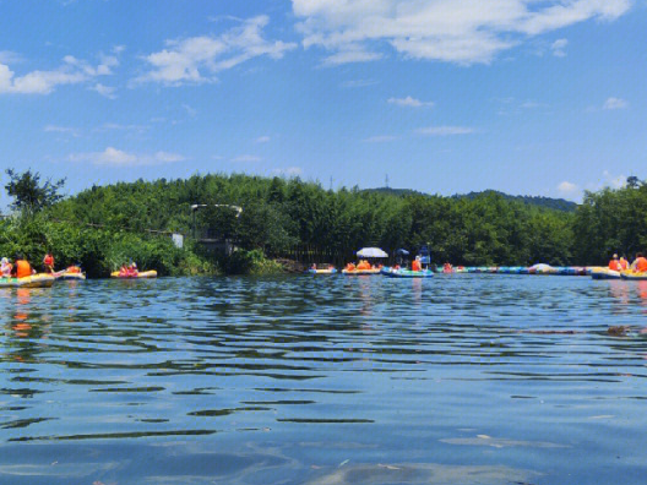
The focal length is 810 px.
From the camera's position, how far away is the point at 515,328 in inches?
489

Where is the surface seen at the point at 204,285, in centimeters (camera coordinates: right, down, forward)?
(-432, 154, 2896)

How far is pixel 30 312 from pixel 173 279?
74.2 ft

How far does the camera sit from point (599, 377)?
717cm

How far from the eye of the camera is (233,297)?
2108cm

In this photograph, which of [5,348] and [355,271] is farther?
[355,271]

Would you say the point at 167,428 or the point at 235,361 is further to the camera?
the point at 235,361

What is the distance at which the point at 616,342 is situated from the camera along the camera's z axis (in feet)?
34.4

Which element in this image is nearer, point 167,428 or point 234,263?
point 167,428

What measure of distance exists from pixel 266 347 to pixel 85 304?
8.77 m

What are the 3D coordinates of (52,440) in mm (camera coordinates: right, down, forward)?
(-1446, 1049, 4282)

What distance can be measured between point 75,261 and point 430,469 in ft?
113

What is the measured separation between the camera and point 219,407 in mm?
5404

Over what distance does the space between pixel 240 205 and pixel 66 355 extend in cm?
6070

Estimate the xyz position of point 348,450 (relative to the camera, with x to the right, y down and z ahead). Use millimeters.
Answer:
(111, 1045, 4279)

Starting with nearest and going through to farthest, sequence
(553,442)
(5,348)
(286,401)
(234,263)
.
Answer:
(553,442) < (286,401) < (5,348) < (234,263)

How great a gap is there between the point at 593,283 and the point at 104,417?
3574 centimetres

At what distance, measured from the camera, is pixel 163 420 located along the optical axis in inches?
192

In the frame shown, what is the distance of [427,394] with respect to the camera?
606 centimetres

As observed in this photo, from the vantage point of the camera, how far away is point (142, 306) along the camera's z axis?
16.4 m

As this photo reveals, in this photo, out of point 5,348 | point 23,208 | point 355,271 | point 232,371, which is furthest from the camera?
point 355,271

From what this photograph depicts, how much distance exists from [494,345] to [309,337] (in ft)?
7.34

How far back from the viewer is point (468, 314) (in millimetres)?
15955
